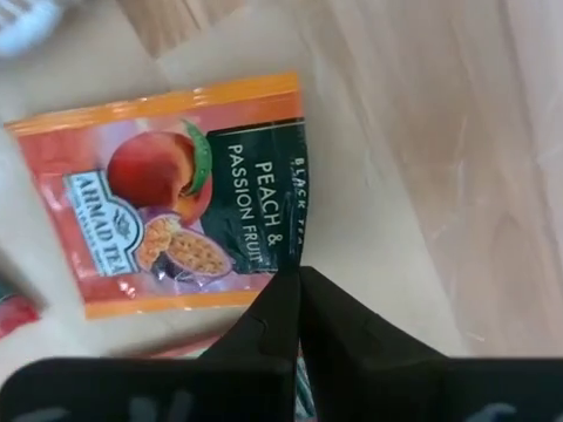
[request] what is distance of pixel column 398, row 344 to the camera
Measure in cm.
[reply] 6.4
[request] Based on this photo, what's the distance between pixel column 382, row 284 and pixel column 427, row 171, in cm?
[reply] 3.9
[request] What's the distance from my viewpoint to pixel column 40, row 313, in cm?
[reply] 12.7
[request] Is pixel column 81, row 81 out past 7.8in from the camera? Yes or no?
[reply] No
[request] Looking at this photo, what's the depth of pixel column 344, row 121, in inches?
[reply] 4.0
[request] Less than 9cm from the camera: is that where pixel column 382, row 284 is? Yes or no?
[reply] No
